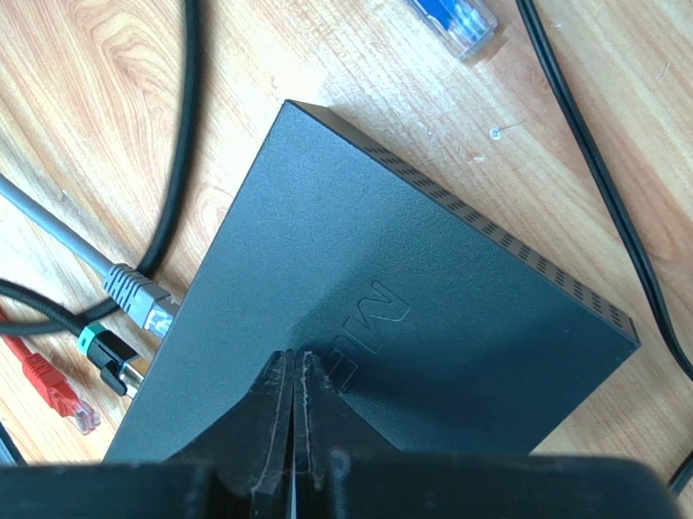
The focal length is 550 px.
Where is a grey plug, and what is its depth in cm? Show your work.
Pixel: (143, 300)
Endpoints: (128, 315), (153, 282)
Apparent size = sqrt((153 - 128)^2 + (315 - 282)^2) = 41 px
True size ≈ 1.4 cm
Distance = focal length * true size / apparent size = 550 * 1.4 / 41 = 18.8 cm
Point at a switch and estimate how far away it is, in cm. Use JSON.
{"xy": [398, 274], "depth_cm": 13.3}
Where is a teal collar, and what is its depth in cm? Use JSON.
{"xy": [90, 336], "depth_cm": 19.8}
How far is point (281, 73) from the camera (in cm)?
16.2
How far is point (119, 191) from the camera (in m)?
0.20
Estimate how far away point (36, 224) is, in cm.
20.8
